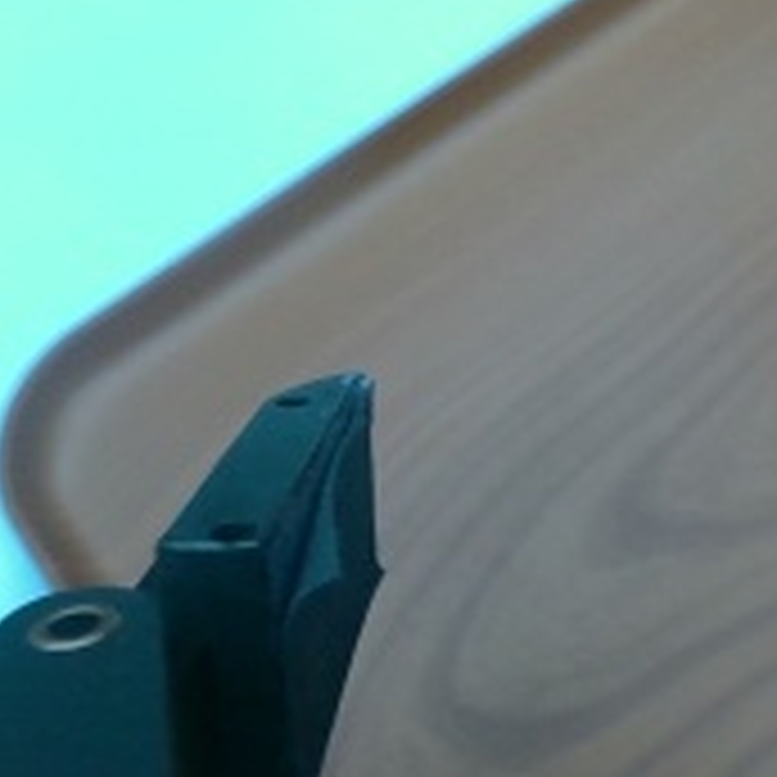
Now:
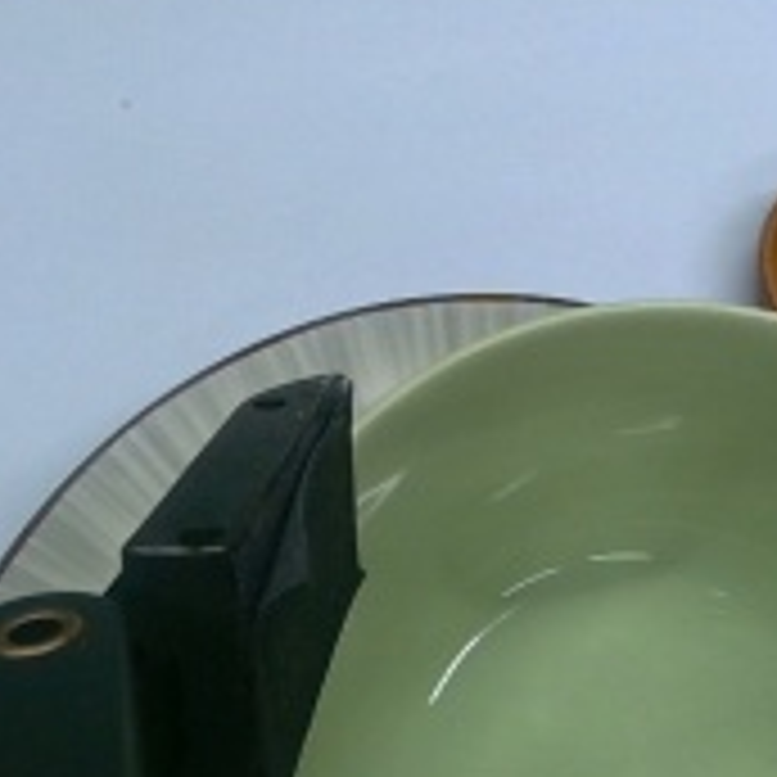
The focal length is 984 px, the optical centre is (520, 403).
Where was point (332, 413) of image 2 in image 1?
on the gripper
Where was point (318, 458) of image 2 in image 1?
on the gripper
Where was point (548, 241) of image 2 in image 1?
out of view
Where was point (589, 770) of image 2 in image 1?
out of view
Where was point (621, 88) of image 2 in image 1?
out of view
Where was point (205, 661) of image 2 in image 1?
on the gripper
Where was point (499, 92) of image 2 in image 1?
out of view
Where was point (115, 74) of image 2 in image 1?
out of view
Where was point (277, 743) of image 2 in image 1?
on the gripper
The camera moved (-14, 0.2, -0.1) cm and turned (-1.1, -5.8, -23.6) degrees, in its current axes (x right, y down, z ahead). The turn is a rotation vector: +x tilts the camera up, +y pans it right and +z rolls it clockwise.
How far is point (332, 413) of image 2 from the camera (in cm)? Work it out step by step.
In image 1: it moves with the camera, so can't triangulate
Depth ≈ 9.4 cm
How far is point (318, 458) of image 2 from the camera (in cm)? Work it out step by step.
In image 1: it moves with the camera, so can't triangulate
Depth ≈ 8.8 cm
